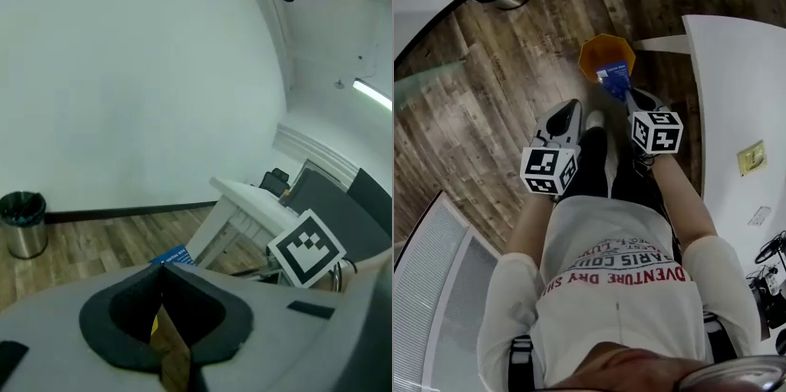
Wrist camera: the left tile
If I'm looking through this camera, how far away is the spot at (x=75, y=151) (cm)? 57.7
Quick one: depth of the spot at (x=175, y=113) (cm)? 93.8
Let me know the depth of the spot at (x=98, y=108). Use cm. 55.1
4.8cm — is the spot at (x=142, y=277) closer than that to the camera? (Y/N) N
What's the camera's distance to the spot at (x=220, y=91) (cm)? 113.4
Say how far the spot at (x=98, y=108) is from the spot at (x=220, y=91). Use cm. 105.4
